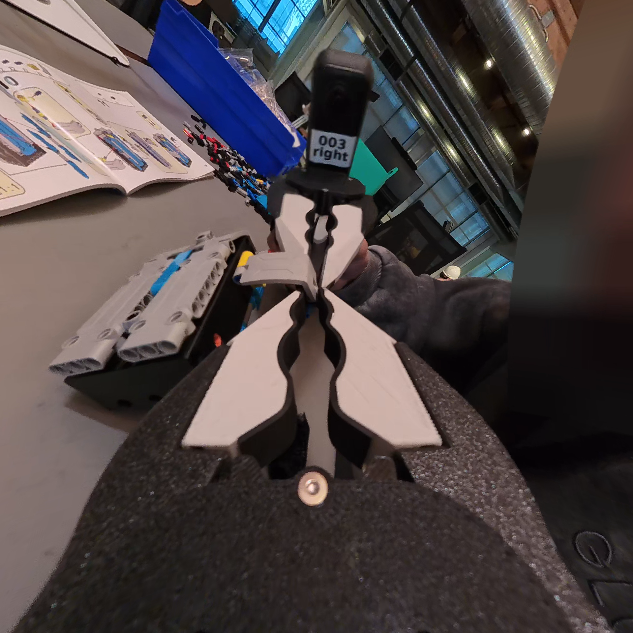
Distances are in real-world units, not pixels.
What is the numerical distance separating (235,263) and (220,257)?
1.2 cm

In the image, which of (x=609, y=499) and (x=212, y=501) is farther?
(x=609, y=499)

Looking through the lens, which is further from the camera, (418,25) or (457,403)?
(418,25)

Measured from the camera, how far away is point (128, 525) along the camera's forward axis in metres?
0.05

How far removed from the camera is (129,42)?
0.47m

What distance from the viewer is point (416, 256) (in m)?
1.50

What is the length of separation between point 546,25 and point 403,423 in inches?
184.48

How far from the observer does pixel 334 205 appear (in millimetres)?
213

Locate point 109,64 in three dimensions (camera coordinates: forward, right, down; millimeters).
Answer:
(353, -275, -335)

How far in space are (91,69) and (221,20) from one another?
219.98 inches

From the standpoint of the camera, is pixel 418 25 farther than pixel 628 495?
Yes

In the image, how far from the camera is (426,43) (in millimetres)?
4029

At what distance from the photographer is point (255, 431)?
66 millimetres

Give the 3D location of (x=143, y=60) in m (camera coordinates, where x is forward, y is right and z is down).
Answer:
(0.461, -0.301, -0.445)

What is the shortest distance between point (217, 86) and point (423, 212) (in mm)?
1372

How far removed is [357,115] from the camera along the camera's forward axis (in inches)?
8.31

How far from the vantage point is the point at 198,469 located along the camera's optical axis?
0.191 feet
